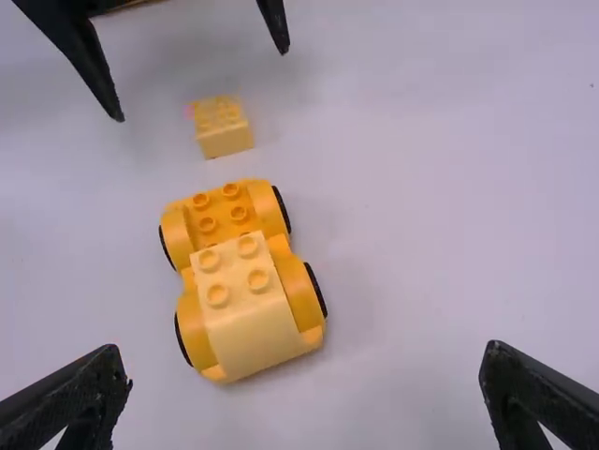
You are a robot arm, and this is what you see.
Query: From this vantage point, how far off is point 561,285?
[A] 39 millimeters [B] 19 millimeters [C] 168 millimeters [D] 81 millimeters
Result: [C]
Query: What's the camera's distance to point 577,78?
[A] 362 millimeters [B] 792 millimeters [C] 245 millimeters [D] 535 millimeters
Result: [C]
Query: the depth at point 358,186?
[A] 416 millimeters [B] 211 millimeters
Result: [B]
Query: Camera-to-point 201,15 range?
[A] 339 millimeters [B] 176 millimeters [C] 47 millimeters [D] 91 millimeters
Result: [A]
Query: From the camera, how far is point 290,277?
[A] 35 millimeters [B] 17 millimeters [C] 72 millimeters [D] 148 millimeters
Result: [D]
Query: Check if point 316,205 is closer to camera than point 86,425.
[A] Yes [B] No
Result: [B]
